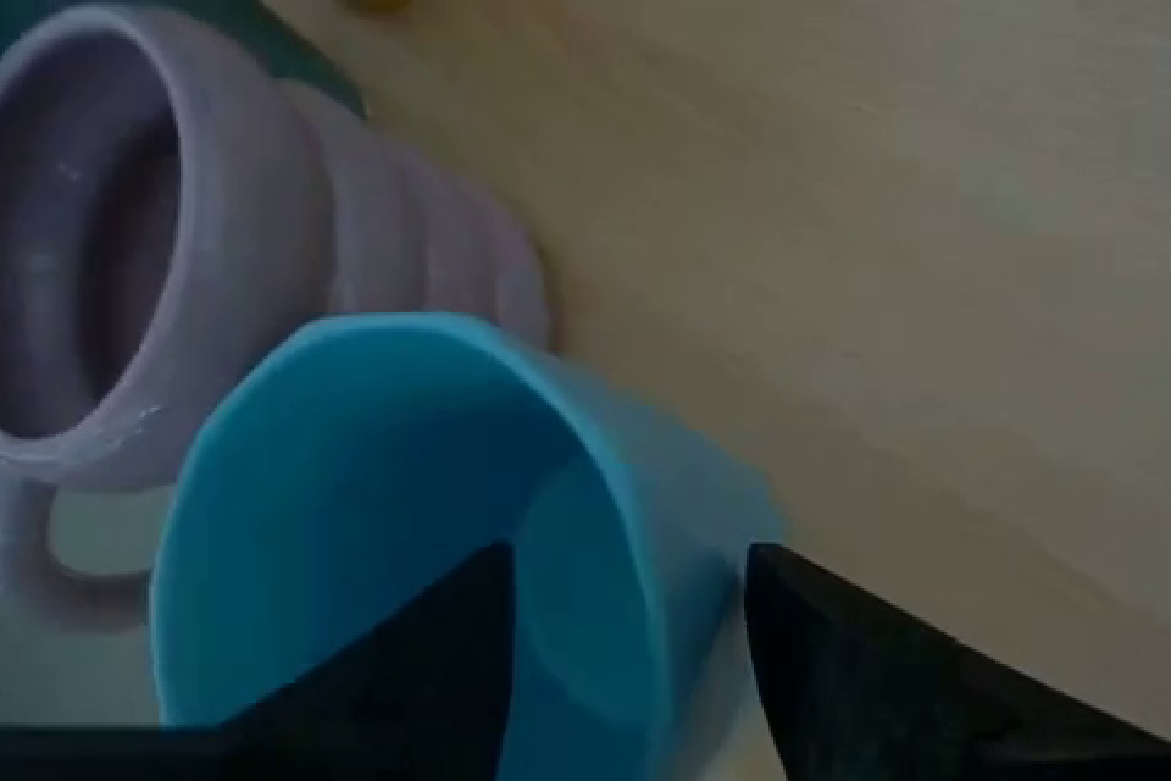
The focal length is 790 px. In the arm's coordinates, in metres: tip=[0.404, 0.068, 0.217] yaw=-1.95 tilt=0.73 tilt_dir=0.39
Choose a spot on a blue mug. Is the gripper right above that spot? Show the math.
Blue mug: at (413, 440)
Where the gripper would land: (783, 578)
Gap right in the image ≈ -0.046 m
Gap up in the image ≈ 0.025 m
Image right, in the arm's axes = (cos(yaw), sin(yaw)) = (cos(-1.95), sin(-1.95)) = (-0.370, -0.929)
Image up, in the arm's axes = (-sin(yaw), cos(yaw)) = (0.929, -0.370)
Move = gap right × image right + gap up × image up = -0.046 × (-0.370, -0.929) + 0.025 × (0.929, -0.370) = (0.040, 0.033) m
New position = tip + move = (0.404, 0.068) + (0.040, 0.033) = (0.444, 0.101) m
Length of the move = √(0.040² + 0.033²) = 0.052 m
Lined up (within 0.02 m)? 0.052 ≥ 0.02, so no
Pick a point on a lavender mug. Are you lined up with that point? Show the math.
Lavender mug: at (191, 206)
Where the gripper would land: (783, 578)
Gap right in the image ≈ -0.052 m
Gap up in the image ≈ 0.055 m
Image right, in the arm's axes = (cos(yaw), sin(yaw)) = (cos(-1.95), sin(-1.95)) = (-0.370, -0.929)
Image up, in the arm's axes = (-sin(yaw), cos(yaw)) = (0.929, -0.370)
Move = gap right × image right + gap up × image up = -0.052 × (-0.370, -0.929) + 0.055 × (0.929, -0.370) = (0.070, 0.028) m
New position = tip + move = (0.404, 0.068) + (0.070, 0.028) = (0.474, 0.096) m
Length of the move = √(0.070² + 0.028²) = 0.075 m
Lined up (within 0.02 m)? 0.075 ≥ 0.02, so no
